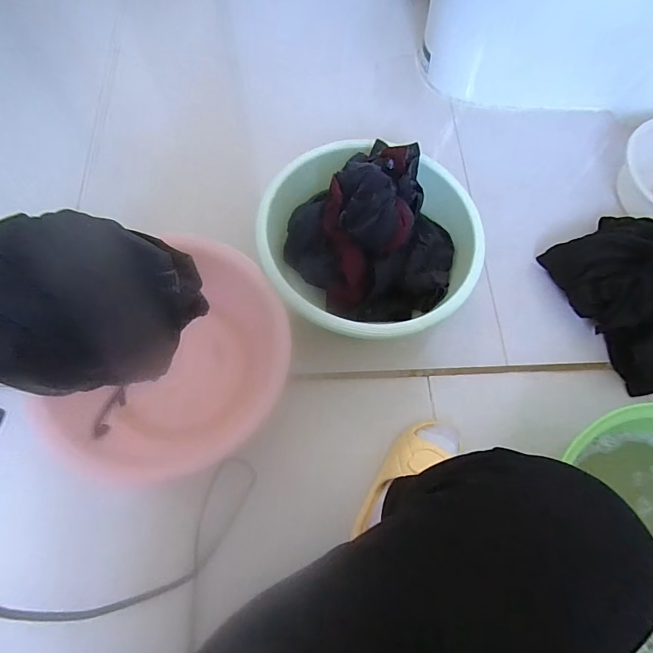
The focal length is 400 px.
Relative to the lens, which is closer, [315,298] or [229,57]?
[315,298]

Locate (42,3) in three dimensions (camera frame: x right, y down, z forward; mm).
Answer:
(-981, -1116, 1382)

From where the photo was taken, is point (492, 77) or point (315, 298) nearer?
point (315, 298)

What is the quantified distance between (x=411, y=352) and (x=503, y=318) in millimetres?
191

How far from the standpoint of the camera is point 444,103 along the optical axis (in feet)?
2.986

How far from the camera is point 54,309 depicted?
28.4 cm

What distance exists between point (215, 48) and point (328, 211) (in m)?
0.991

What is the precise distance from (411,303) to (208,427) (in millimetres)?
391

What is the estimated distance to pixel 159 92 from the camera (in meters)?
1.293

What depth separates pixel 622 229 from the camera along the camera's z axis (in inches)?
27.90

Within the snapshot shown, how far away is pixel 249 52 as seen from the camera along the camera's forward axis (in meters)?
1.241

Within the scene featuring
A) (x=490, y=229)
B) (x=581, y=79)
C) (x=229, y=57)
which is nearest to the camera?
(x=490, y=229)

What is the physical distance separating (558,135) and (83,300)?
3.210 ft

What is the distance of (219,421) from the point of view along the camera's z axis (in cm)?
60.3

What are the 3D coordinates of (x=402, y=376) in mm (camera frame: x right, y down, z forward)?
(132, 86, 698)

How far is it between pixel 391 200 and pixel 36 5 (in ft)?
5.296

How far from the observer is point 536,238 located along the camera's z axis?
0.787 metres

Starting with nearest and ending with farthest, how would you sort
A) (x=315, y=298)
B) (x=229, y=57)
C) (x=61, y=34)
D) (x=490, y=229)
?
(x=315, y=298)
(x=490, y=229)
(x=229, y=57)
(x=61, y=34)

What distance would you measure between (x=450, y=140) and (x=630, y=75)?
0.369 metres

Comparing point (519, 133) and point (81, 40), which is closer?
point (519, 133)

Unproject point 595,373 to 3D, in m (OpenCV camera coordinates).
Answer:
(0.483, 0.084, 0.718)

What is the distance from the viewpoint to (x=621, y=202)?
81.2 cm

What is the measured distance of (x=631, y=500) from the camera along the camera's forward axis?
2.035 ft
